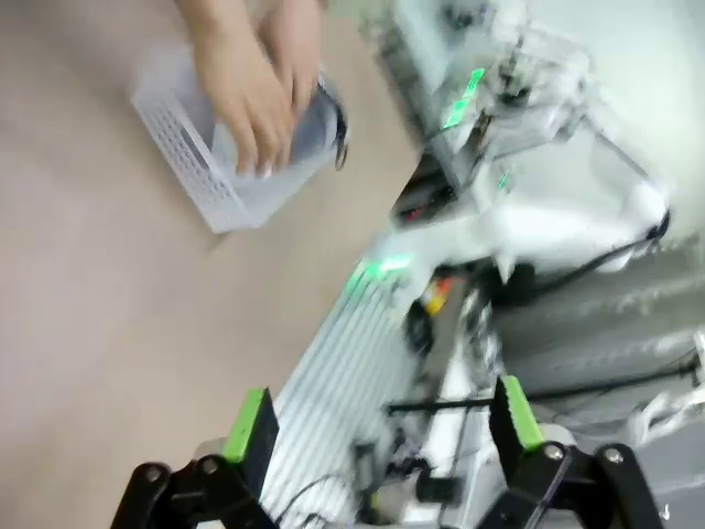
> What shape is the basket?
The basket is roughly rectangular.
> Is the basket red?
No, it's white.
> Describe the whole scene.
A person's hands reach into a white perforated basket on a plain beige surface. To the right is a blurry area of white and metallic equipment with cables and green lights. Two black gripper fingers with green tips show at the bottom.
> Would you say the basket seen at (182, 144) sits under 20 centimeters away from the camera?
No
